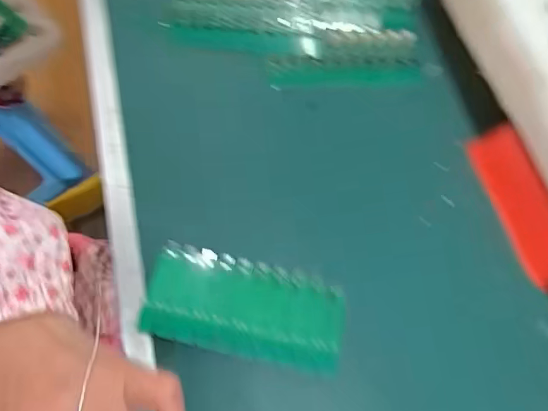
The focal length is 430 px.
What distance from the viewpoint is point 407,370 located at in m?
0.351

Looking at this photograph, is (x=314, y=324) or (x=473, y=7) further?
(x=473, y=7)

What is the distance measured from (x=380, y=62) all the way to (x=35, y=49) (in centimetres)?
51.3

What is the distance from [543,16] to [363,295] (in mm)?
239

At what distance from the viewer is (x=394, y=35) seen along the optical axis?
0.414 m

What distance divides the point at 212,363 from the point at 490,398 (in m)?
0.209

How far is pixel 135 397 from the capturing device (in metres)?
0.204

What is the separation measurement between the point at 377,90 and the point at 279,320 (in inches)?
8.62

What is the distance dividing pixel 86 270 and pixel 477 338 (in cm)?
36.2

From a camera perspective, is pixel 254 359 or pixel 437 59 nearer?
pixel 254 359

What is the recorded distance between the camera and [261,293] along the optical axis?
0.314m

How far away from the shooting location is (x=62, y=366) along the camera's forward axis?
0.684ft

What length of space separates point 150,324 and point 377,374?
0.186 metres

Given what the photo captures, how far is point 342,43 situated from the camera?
1.352ft

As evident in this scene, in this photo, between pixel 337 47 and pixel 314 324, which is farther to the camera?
pixel 337 47

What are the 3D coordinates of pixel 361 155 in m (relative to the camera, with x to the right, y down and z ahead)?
(0.076, -0.043, 0.382)

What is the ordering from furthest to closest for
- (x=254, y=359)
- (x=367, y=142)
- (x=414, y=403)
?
1. (x=367, y=142)
2. (x=414, y=403)
3. (x=254, y=359)

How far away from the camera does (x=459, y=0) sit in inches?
14.43

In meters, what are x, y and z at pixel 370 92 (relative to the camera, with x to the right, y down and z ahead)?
(0.085, -0.100, 0.388)

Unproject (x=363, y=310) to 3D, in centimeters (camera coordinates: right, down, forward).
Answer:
(7.4, 8.6, 36.1)

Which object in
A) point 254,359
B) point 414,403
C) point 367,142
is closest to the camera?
point 254,359

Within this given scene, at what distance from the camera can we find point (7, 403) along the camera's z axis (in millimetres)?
193

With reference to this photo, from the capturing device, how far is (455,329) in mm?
347
